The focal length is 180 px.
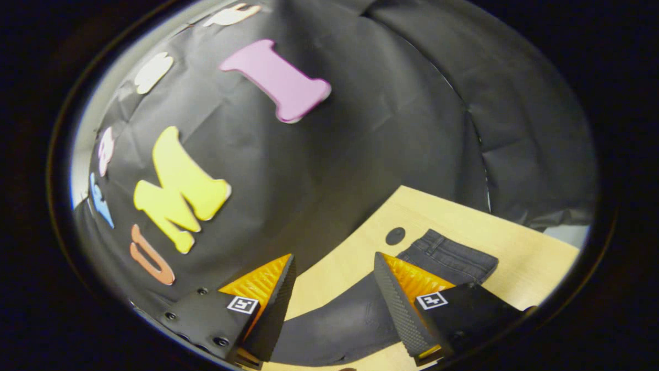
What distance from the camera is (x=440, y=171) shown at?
1.614 feet

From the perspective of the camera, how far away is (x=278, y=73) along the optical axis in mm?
342

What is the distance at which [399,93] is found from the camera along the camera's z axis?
0.43 meters

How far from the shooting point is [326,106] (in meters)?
0.40

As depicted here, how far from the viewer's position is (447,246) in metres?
0.24

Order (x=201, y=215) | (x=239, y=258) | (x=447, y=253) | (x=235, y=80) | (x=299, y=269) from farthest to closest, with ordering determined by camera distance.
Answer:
(x=299, y=269)
(x=239, y=258)
(x=201, y=215)
(x=235, y=80)
(x=447, y=253)

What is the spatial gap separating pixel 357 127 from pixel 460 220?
353 millimetres

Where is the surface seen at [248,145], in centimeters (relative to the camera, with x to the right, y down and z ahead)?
(-18.9, -10.5, 36.9)

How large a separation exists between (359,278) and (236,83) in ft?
2.01

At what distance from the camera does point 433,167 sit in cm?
49.2

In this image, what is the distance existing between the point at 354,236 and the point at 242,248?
33.1 centimetres

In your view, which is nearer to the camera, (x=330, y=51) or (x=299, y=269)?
(x=330, y=51)

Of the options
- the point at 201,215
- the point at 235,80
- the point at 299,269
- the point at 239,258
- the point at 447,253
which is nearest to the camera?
the point at 447,253

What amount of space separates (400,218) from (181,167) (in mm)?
604

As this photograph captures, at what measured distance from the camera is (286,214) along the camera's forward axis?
431mm

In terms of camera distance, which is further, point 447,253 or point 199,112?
point 199,112

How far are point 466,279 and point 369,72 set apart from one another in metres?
0.58

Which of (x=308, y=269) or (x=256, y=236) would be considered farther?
(x=308, y=269)

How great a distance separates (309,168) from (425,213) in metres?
0.30

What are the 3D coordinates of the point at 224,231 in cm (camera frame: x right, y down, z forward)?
(-28.4, 14.2, 40.4)

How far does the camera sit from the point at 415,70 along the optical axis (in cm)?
39.7

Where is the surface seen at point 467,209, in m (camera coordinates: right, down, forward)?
(0.280, 0.055, 0.277)

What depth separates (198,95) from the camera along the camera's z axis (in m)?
0.32
